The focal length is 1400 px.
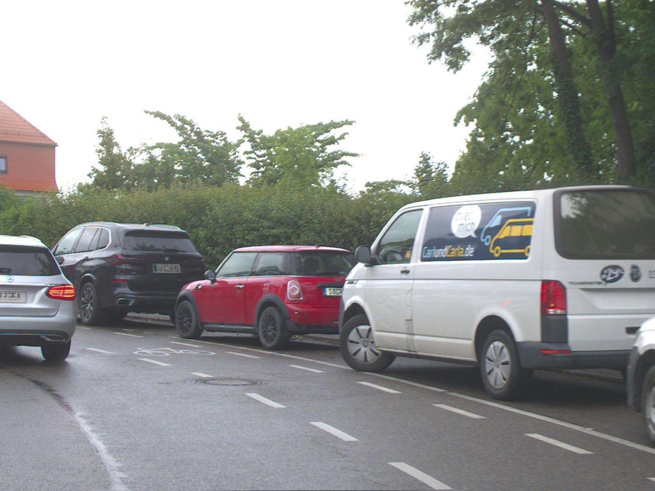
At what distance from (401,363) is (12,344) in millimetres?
4198

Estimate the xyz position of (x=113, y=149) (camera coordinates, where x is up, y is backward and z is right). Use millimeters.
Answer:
(2480, -36500, -5573)

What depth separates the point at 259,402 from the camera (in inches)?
519

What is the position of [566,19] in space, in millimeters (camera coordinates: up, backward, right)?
(3658, -22896, 3900)

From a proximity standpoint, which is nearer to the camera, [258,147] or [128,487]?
[128,487]

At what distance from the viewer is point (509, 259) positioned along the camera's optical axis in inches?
522

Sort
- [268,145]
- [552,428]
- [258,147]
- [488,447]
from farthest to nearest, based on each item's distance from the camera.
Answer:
[258,147]
[268,145]
[552,428]
[488,447]

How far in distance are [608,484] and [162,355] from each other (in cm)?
1016

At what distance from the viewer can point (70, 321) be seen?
49.3ft

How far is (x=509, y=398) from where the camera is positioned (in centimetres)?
1317

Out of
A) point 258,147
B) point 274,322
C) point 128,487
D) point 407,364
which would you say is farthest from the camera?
point 258,147

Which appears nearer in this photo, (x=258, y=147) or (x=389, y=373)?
(x=389, y=373)

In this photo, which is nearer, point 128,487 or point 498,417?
point 128,487

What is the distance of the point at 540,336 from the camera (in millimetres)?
12681

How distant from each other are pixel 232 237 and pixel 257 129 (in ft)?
28.4

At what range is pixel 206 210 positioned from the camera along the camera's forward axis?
2932 centimetres

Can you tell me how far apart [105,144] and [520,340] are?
25.7 metres

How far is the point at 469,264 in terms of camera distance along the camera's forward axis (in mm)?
13888

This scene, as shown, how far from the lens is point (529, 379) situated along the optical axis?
12865 millimetres

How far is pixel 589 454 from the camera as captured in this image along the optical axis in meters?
10.4

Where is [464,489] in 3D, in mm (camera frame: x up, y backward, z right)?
(-1542, -8951, 875)

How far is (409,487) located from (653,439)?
99.6 inches

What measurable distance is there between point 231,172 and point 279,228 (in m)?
9.42
